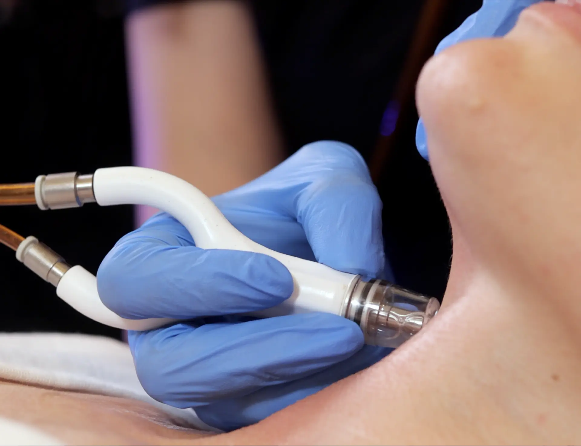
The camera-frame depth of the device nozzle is 231 mm.
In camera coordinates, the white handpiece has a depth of 247 mm.
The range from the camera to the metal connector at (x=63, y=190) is 249 mm.
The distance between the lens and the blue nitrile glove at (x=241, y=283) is 236 mm.
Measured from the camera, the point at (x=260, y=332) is 237 mm away.
